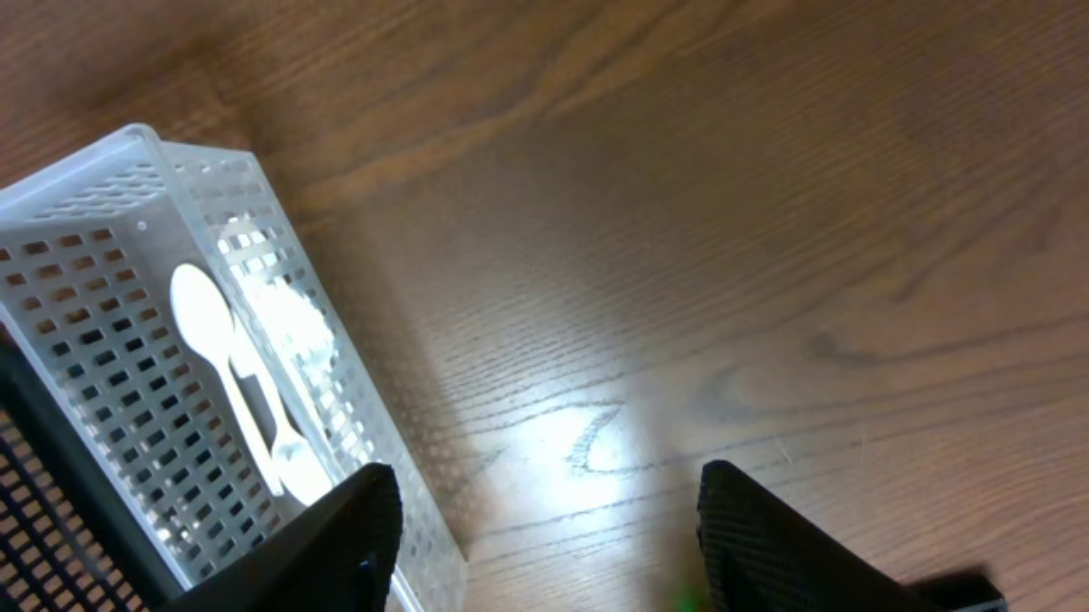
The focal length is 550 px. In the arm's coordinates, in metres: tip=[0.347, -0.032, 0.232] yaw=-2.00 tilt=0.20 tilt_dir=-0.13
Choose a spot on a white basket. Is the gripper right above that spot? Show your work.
White basket: pixel (145, 204)
Where the gripper would land: (566, 264)
Error right in the picture ≈ -0.263 m
Error up in the picture ≈ 0.035 m
Picture right, in the arm's axes = (cos(yaw), sin(yaw)) = (cos(-2.00), sin(-2.00)) = (-0.416, -0.909)
Picture up, in the arm's axes = (-sin(yaw), cos(yaw)) = (0.909, -0.416)
Move = error right × picture right + error up × picture up = -0.263 × (-0.416, -0.909) + 0.035 × (0.909, -0.416) = (0.141, 0.225) m
Goal = tip + move = (0.347, -0.032) + (0.141, 0.225) = (0.488, 0.193) m
Distance to move = √(0.141² + 0.225²) = 0.266 m
Lined up (within 0.02 m)? 0.266 ≥ 0.02, so no
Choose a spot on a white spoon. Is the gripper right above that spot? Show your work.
White spoon: pixel (198, 305)
Where the gripper would land: (566, 264)
Error right in the picture ≈ -0.237 m
Error up in the picture ≈ -0.029 m
Picture right, in the arm's axes = (cos(yaw), sin(yaw)) = (cos(-2.00), sin(-2.00)) = (-0.416, -0.909)
Picture up, in the arm's axes = (-sin(yaw), cos(yaw)) = (0.909, -0.416)
Move = error right × picture right + error up × picture up = -0.237 × (-0.416, -0.909) + (-0.029) × (0.909, -0.416) = (0.072, 0.227) m
Goal = tip + move = (0.347, -0.032) + (0.072, 0.227) = (0.419, 0.195) m
Distance to move = √(0.072² + 0.227²) = 0.238 m
Lined up (within 0.02 m)? 0.238 ≥ 0.02, so no
